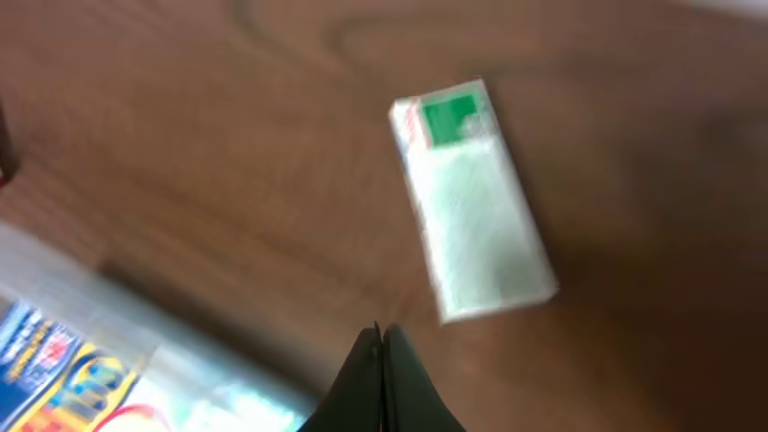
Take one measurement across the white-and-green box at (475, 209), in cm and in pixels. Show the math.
Physical size ≈ 12.2 cm
Opposite edges: (445, 89), (501, 311)
Size in pixels = √((501 − 445)² + (311 − 89)²) = 229 px
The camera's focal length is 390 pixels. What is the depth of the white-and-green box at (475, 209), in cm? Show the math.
Depth = focal length × physical size / size in pixels = 390 × 12.2 / 229 = 20.8 cm
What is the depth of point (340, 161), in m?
0.243
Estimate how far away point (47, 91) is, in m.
0.296
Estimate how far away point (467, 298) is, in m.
0.181
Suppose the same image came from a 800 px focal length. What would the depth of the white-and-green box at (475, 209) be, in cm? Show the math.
Depth = focal length × physical size / size in pixels = 800 × 12.2 / 229 = 42.6 cm
